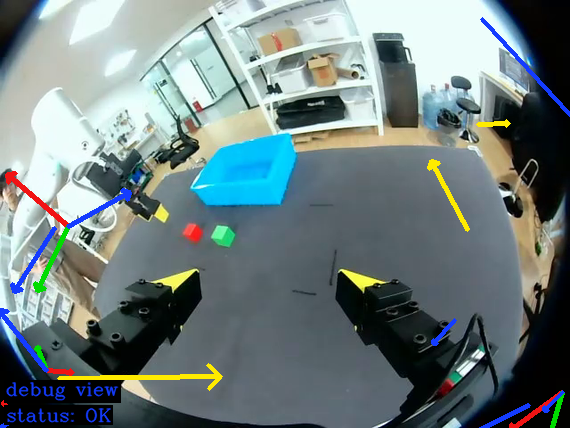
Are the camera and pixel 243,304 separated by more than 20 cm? Yep.
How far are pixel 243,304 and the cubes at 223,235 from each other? distance from pixel 243,304 to the cubes at 223,235 is roughly 13.9 cm
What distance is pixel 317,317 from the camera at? Pixel 317,317 appears at a camera distance of 22.0 cm.
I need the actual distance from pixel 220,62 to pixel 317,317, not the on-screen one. Pixel 317,317 lies at a distance from pixel 220,62 of about 406.6 cm.
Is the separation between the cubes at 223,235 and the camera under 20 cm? Nope.
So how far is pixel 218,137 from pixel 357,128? Straight-line distance, pixel 218,137 to pixel 357,128: 221.8 cm.
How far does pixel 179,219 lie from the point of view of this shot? The distance from the camera to pixel 179,219 is 50.2 cm.
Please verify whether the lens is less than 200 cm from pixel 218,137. Nope.
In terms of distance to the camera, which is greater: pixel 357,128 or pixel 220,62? Out of pixel 357,128 and pixel 220,62, the one further from the camera is pixel 220,62.
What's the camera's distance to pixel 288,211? From the viewpoint of this photo, pixel 288,211 is 36.9 cm away.
